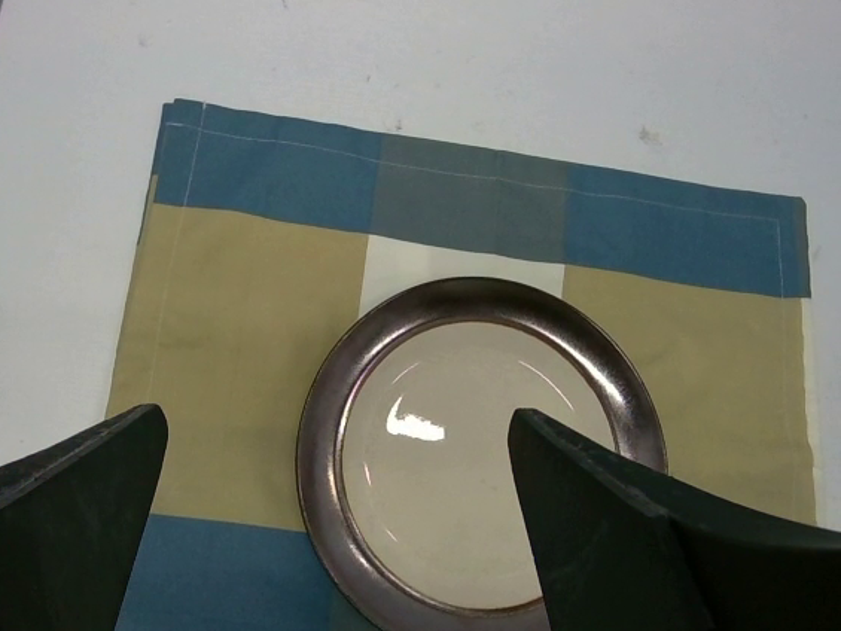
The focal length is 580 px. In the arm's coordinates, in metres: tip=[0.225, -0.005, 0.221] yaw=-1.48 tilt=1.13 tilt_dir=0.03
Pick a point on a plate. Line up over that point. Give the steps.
Plate: pixel (413, 514)
Spot straight below the gripper: (310, 459)
Offset right in the image ≈ 0.061 m
Offset up in the image ≈ -0.031 m
Image right, in the arm's axes = (cos(yaw), sin(yaw)) = (cos(-1.48), sin(-1.48)) = (0.091, -0.996)
Image up, in the arm's axes = (-sin(yaw), cos(yaw)) = (0.996, 0.091)
Move = offset right × image right + offset up × image up = 0.061 × (0.091, -0.996) + (-0.031) × (0.996, 0.091) = (-0.025, -0.064) m
New position = tip + move = (0.225, -0.005) + (-0.025, -0.064) = (0.200, -0.069) m
Length of the move = √((-0.025)² + (-0.064)²) = 0.069 m
Lined up before moving (within 0.02 m)? 0.069 ≥ 0.02, so no
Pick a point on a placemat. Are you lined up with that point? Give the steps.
Placemat: pixel (286, 223)
Spot straight below the gripper: (310, 459)
Offset right in the image ≈ -0.018 m
Offset up in the image ≈ 0.154 m
Image right, in the arm's axes = (cos(yaw), sin(yaw)) = (cos(-1.48), sin(-1.48)) = (0.091, -0.996)
Image up, in the arm's axes = (-sin(yaw), cos(yaw)) = (0.996, 0.091)
Move = offset right × image right + offset up × image up = -0.018 × (0.091, -0.996) + 0.154 × (0.996, 0.091) = (0.152, 0.032) m
New position = tip + move = (0.225, -0.005) + (0.152, 0.032) = (0.377, 0.027) m
Length of the move = √(0.152² + 0.032²) = 0.155 m
Lined up (within 0.02 m)? 0.155 ≥ 0.02, so no
